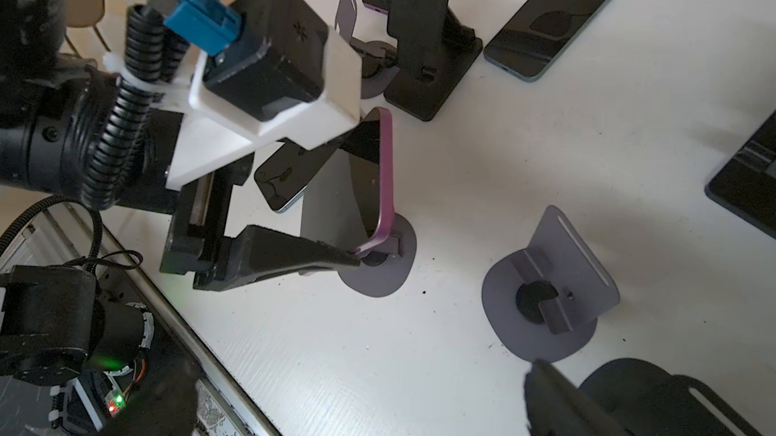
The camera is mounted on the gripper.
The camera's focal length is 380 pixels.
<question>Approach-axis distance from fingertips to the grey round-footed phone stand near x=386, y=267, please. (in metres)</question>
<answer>Close to 0.230 m.</answer>
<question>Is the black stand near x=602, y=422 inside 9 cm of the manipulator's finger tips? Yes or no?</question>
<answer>Yes</answer>
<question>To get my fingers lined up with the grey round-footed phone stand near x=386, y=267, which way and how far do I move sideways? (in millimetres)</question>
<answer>Looks like 28 mm right.</answer>
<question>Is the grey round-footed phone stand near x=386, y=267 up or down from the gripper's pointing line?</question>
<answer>Shift down.</answer>
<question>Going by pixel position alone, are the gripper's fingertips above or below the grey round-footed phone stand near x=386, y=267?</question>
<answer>In the photo, the gripper's fingertips are below the grey round-footed phone stand near x=386, y=267.</answer>
